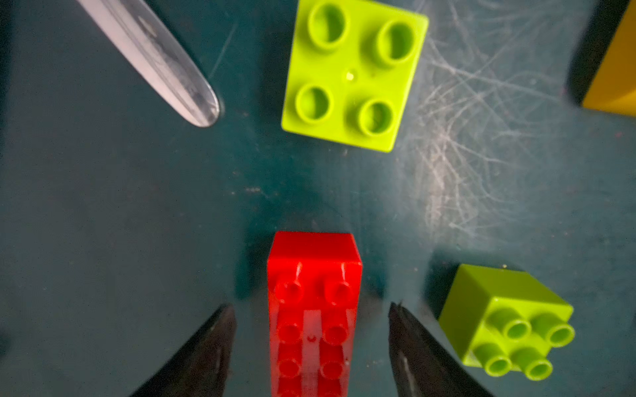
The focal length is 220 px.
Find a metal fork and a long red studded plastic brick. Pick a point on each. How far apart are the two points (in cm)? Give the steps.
Metal fork: pixel (151, 58), depth: about 7.1 cm
Long red studded plastic brick: pixel (313, 319), depth: about 7.7 cm
Gap across the image: about 9.6 cm
Depth gap = 7.7 - 7.1 = 0.6 cm
Straight-line distance = sqrt(gap across the image^2 + depth gap^2) = sqrt(9.6^2 + 0.6^2) = 9.6 cm
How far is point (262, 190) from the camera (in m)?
0.09
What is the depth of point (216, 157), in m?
0.08
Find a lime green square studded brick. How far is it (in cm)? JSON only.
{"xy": [354, 73], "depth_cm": 6.2}
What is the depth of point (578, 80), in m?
0.08
